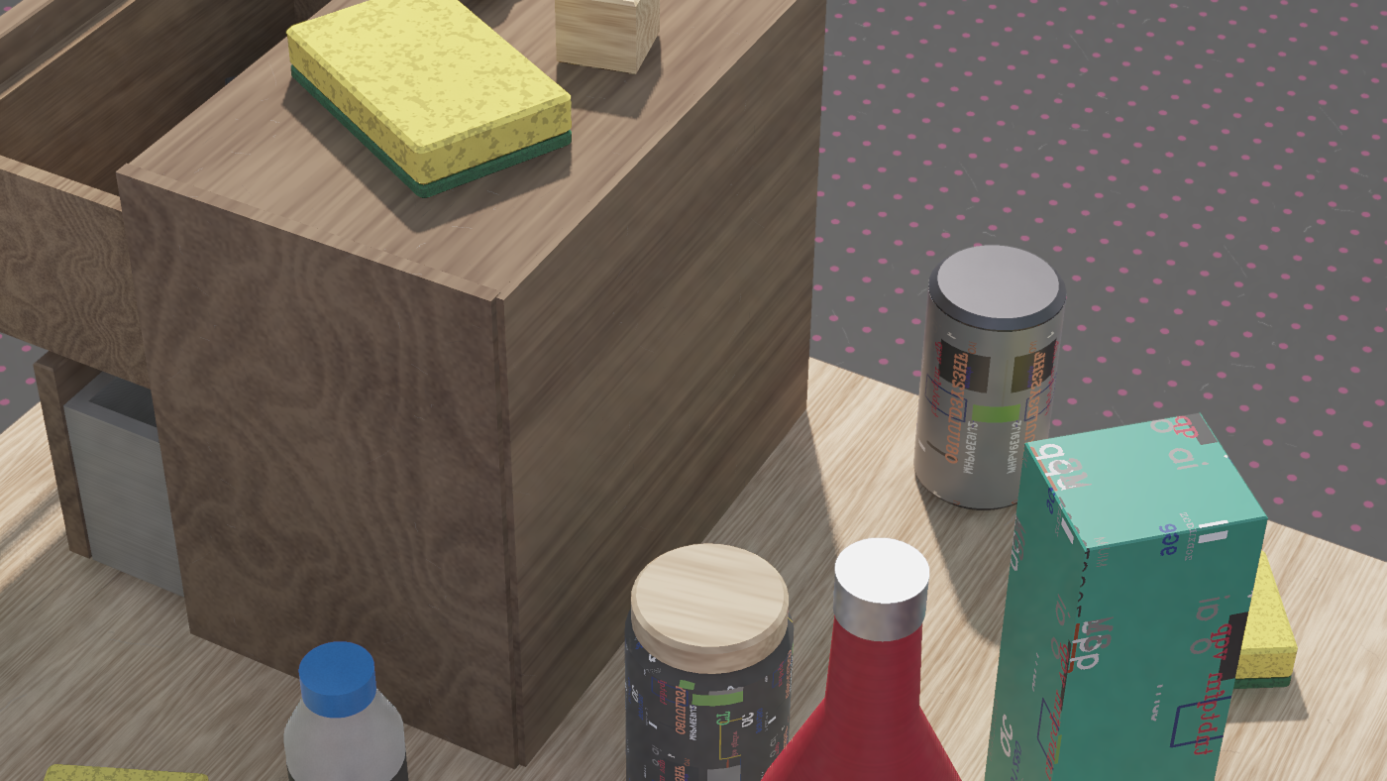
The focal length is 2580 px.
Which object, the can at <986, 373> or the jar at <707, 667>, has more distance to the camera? the can
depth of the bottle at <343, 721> roughly 102.9cm
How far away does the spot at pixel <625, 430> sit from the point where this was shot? roughly 113.6cm
